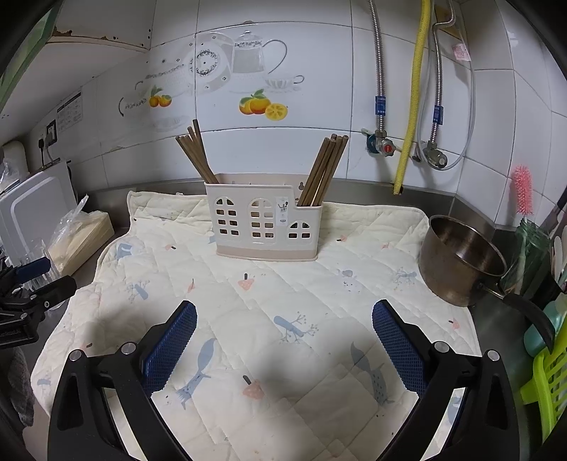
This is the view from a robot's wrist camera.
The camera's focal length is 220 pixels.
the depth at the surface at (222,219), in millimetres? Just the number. 364
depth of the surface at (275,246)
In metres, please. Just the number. 0.381
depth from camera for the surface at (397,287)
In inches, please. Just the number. 12.9
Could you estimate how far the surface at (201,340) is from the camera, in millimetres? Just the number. 249
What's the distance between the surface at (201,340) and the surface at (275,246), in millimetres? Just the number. 200
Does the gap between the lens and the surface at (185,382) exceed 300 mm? No
